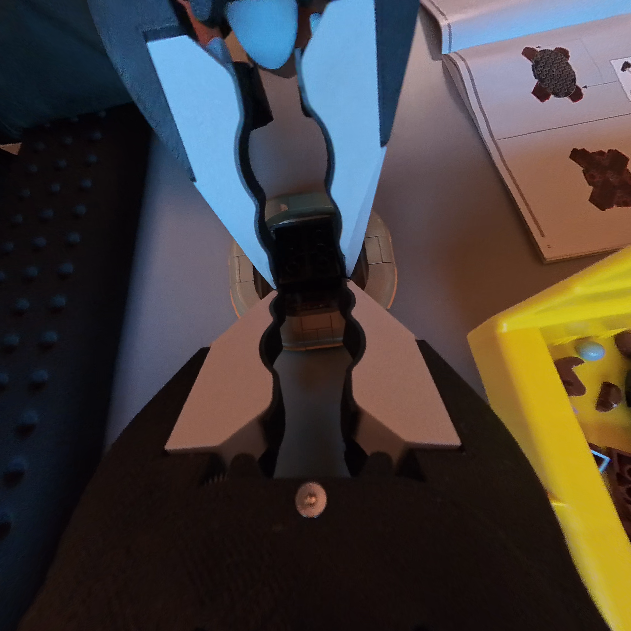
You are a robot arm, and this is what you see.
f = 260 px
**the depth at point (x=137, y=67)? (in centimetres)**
8.6 centimetres

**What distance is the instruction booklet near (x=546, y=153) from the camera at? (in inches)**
7.1 inches

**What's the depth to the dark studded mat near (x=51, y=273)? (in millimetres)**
163 millimetres

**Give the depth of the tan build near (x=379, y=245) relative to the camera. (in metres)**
0.152 metres

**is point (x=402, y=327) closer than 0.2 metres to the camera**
yes

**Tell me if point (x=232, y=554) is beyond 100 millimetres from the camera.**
no

